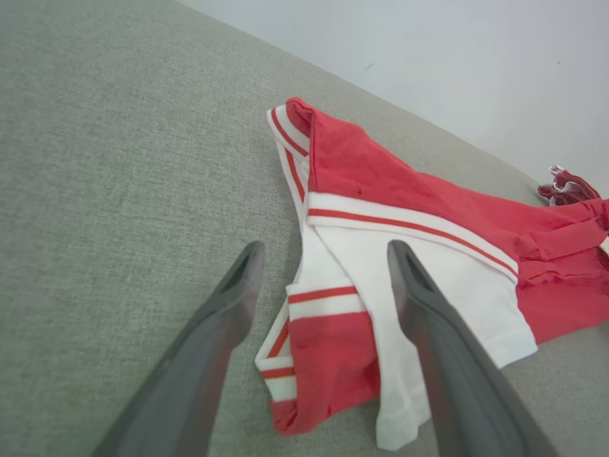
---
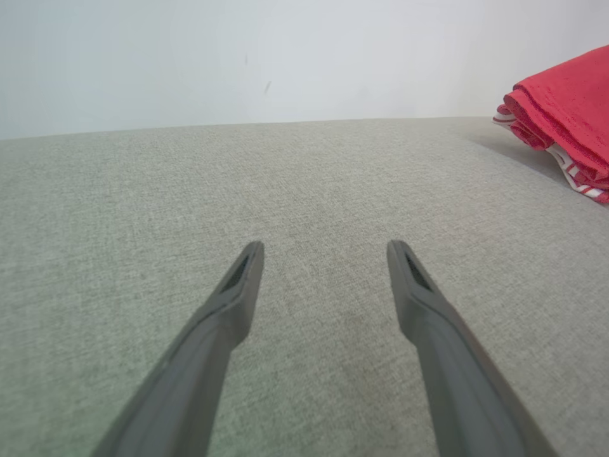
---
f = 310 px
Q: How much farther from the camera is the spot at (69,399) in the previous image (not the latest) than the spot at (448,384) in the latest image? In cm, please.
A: 2.8 cm
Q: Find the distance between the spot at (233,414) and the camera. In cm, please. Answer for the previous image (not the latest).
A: Approx. 11.1 cm
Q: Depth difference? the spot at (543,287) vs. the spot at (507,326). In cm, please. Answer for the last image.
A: Approx. 2.5 cm
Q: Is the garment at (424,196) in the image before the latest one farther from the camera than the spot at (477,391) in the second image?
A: Yes
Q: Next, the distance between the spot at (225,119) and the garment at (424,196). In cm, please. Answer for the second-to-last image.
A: Approx. 13.2 cm
